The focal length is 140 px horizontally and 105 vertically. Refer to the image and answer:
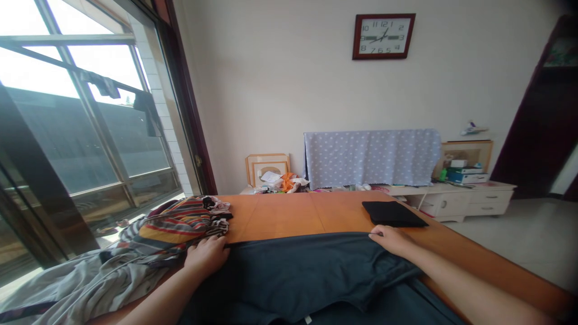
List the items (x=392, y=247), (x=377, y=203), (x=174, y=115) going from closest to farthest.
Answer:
(x=392, y=247) → (x=377, y=203) → (x=174, y=115)

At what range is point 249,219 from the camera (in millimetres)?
620

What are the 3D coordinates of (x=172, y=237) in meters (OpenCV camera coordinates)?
(-0.342, 0.274, 0.420)

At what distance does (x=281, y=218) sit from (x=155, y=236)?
40.4cm

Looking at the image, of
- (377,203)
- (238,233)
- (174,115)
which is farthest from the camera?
(174,115)

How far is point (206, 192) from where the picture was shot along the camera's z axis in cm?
150.5

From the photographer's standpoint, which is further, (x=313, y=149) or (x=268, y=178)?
(x=268, y=178)

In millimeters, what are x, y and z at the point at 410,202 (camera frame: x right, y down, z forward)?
(1475, 586, 1769)

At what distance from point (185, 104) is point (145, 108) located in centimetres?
138.8

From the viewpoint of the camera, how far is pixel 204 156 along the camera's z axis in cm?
136.3

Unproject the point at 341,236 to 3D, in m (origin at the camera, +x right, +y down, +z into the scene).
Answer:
(0.171, 0.312, 0.484)

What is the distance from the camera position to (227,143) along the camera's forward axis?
1.61 meters

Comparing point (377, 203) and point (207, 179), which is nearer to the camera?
point (377, 203)

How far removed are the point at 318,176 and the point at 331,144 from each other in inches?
16.87

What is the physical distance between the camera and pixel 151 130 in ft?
6.84

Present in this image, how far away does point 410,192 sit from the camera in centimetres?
149.6

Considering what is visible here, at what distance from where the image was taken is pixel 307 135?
128.6 centimetres

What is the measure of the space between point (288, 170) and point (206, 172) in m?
0.84

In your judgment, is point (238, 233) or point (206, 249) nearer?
point (206, 249)

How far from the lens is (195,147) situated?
1289 millimetres

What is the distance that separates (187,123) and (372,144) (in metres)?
1.67

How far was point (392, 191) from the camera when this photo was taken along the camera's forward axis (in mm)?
1462

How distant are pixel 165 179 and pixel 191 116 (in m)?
1.22
